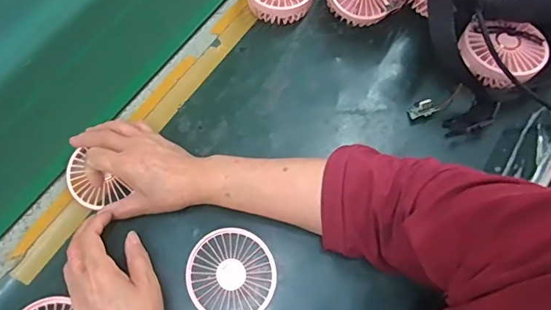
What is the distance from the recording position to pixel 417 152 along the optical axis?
20.73 inches

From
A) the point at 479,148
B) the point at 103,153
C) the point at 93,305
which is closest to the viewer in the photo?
the point at 93,305

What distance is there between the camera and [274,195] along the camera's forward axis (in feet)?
1.49

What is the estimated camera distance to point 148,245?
47.7cm

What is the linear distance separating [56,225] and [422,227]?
36.8 centimetres

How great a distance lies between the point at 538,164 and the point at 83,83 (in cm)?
57.9

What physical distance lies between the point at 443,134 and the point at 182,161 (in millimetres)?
303

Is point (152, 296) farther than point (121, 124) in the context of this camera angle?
No

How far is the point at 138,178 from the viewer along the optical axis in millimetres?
444

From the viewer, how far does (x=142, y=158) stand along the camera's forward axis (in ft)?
1.47

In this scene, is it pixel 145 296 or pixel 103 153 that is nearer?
pixel 145 296

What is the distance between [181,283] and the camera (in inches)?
18.23

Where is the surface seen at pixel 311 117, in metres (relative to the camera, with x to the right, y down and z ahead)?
(0.041, -0.048, 0.546)

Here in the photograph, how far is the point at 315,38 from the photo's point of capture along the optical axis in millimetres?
585

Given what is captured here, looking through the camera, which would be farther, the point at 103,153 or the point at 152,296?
the point at 103,153

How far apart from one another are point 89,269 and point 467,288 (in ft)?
1.01

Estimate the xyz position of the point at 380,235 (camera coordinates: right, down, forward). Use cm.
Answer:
(9.5, 7.3, 44.0)

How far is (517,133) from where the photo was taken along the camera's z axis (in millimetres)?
551

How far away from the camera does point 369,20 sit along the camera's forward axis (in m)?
0.56

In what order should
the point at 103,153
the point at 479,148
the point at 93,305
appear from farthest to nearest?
the point at 479,148, the point at 103,153, the point at 93,305

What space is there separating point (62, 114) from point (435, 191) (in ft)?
1.53

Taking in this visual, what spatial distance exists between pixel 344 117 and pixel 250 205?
170 mm

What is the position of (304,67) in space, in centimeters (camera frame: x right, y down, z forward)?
(3.5, -11.5, 57.1)
